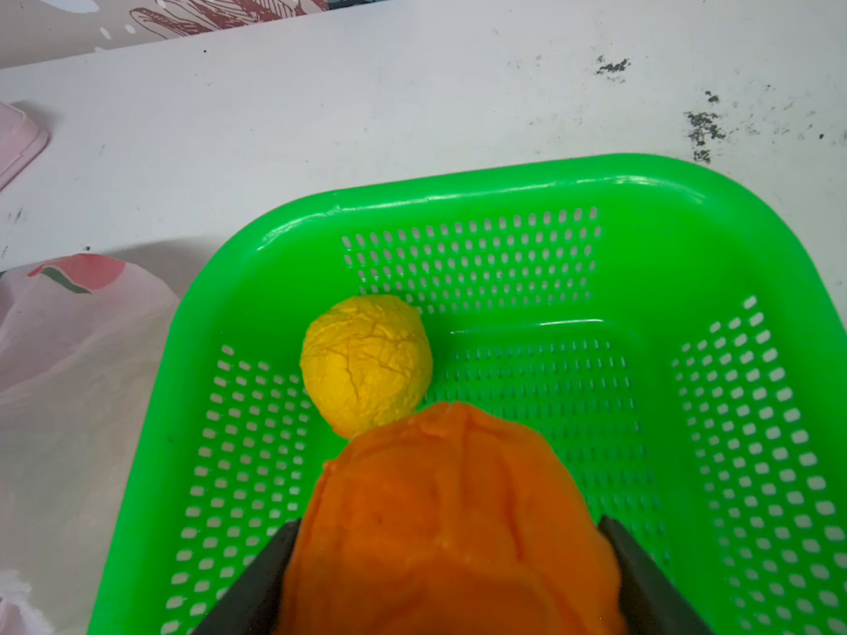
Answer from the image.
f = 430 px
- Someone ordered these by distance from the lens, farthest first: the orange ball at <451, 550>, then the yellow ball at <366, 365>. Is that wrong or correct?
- Wrong.
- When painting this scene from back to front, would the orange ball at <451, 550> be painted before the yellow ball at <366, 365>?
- No.
